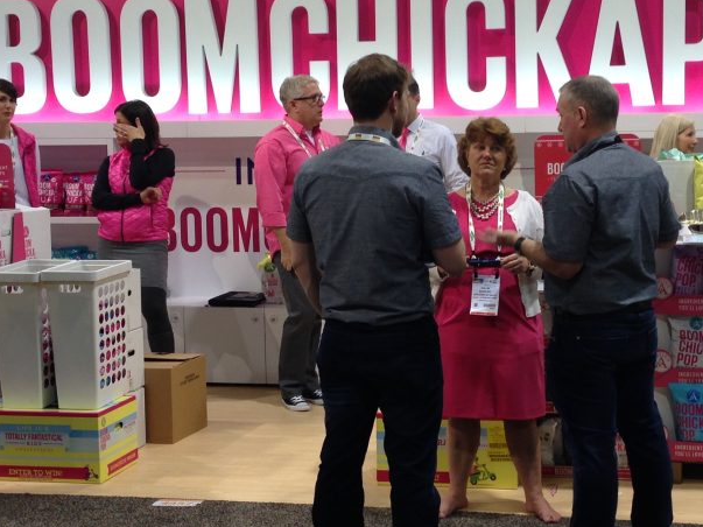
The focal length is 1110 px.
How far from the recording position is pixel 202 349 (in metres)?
6.41

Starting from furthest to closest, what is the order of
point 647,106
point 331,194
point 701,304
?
point 647,106
point 701,304
point 331,194

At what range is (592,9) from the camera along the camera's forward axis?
6.08 m

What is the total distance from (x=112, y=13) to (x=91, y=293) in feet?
8.68

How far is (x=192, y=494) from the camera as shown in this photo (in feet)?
14.5

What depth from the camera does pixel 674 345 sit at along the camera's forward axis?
170 inches

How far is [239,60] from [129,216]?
144 cm

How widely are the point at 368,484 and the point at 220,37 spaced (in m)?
3.14

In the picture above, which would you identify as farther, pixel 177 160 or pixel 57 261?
pixel 177 160

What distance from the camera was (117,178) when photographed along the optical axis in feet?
18.4

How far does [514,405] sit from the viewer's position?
3.84 meters

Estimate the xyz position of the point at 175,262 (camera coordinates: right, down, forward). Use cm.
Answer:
(-103, 0, 659)

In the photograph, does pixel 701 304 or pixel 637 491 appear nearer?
pixel 637 491

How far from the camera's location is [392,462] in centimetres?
302

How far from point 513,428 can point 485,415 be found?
0.18m

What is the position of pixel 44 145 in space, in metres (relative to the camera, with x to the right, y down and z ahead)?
(-1.80, -0.70, 6.66)

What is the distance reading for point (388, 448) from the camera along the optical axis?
2.99m

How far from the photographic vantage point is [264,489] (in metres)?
4.49

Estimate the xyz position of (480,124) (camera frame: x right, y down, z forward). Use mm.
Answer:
(443, -477, 3764)

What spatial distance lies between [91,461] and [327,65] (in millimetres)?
2832

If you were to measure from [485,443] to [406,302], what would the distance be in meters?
1.58

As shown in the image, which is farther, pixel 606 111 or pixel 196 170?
pixel 196 170

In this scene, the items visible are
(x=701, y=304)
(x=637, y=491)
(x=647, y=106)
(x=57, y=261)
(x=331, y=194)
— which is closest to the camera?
(x=331, y=194)
